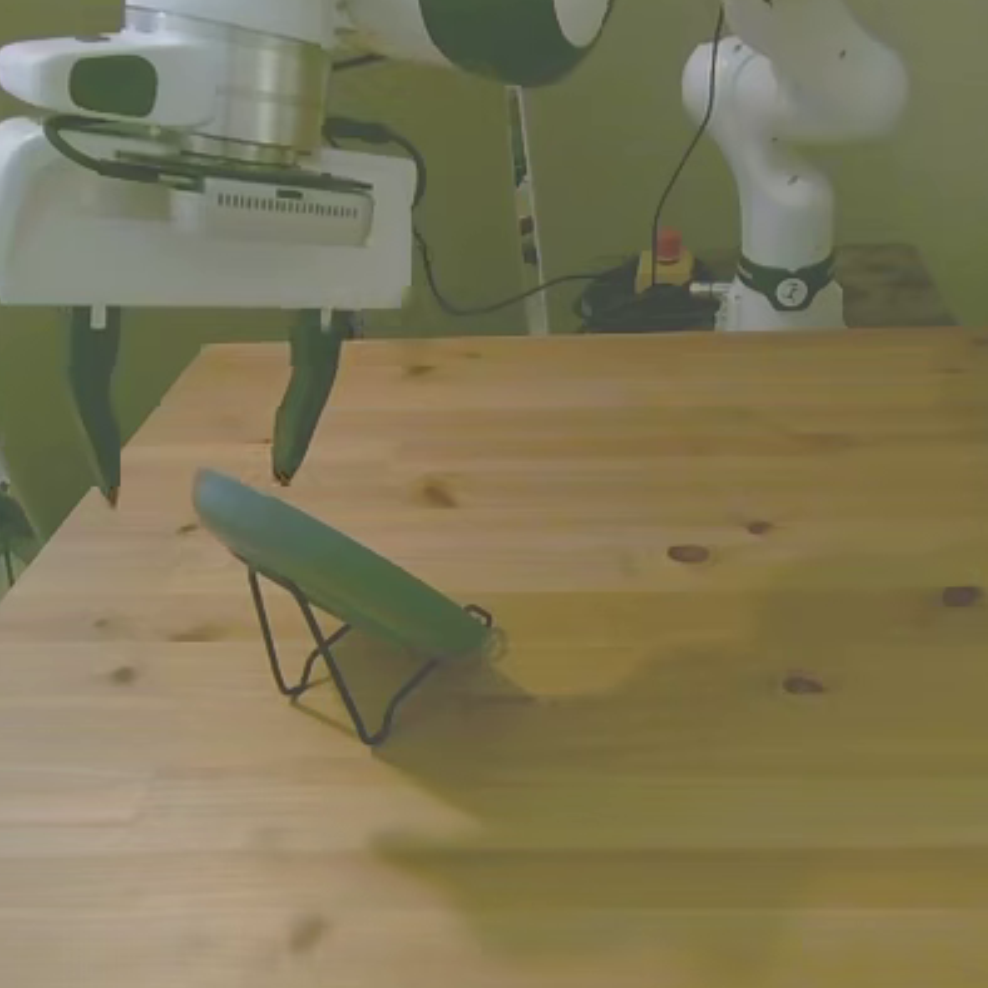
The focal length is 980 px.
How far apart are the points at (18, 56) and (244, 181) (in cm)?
9.7
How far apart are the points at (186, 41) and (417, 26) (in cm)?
10.4
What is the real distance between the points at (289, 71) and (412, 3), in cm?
6.7
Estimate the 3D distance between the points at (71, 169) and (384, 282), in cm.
15.4
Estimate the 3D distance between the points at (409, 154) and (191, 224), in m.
0.124
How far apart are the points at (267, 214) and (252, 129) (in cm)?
5.3
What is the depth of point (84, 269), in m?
0.413
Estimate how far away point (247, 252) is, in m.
0.459
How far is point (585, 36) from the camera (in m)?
0.465
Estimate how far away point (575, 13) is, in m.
0.448
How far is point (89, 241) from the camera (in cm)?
41.1
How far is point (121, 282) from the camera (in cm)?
42.5
